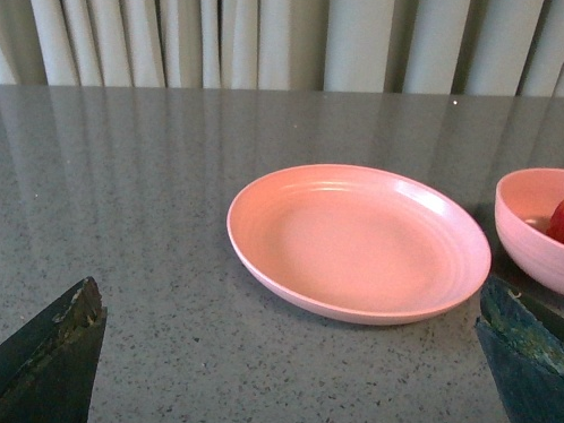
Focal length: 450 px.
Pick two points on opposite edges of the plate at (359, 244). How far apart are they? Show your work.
True size ≈ 18.6 cm
Opposite edges: (227, 218), (489, 270)
Apparent size = √((489 - 227)² + (270 - 218)²) = 267 px
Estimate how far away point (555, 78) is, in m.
0.715
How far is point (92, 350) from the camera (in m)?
0.092
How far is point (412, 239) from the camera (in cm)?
37.1
